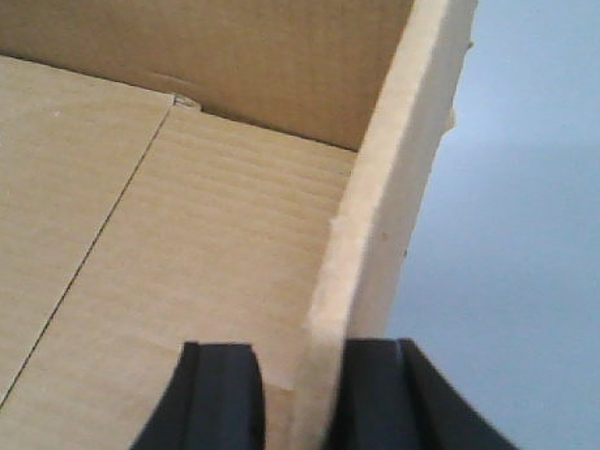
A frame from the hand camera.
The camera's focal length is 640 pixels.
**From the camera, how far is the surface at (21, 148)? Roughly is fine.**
0.35 m.

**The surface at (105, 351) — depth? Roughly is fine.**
0.30 m.

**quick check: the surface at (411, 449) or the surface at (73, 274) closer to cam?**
The surface at (411, 449).

